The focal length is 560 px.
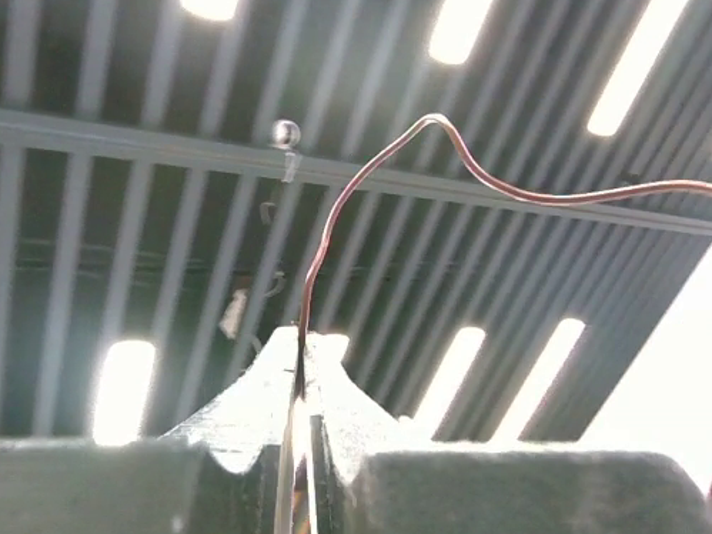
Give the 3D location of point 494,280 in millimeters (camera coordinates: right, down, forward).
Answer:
(564, 56, 2360)

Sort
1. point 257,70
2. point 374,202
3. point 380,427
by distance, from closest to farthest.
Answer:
point 380,427, point 257,70, point 374,202

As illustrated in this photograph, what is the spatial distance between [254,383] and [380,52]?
1.589 m

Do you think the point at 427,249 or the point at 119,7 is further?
the point at 427,249

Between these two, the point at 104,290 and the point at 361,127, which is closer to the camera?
the point at 104,290

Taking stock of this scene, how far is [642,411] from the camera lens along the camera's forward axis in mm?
708

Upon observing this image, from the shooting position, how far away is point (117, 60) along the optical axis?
4.072 feet

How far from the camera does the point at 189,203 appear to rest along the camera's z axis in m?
1.459

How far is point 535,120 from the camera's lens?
6.599 feet

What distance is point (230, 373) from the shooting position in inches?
72.71

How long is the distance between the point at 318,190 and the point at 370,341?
709 mm

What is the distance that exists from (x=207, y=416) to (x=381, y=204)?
1806mm

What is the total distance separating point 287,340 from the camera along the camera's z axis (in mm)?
132

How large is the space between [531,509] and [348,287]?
195.1cm

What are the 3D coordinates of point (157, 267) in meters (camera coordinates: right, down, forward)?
(-0.556, 0.002, 1.526)

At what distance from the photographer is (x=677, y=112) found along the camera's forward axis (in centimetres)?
242.3

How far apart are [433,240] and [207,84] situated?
102.1 cm

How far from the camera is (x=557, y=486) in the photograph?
33mm

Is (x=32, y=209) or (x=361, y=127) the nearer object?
(x=32, y=209)

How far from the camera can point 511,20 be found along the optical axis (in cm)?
177.1

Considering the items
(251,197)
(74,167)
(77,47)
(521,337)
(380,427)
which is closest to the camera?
(380,427)

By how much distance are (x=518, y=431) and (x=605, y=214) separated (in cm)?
123.7

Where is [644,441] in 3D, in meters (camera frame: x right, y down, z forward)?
(0.348, 0.212, 0.703)
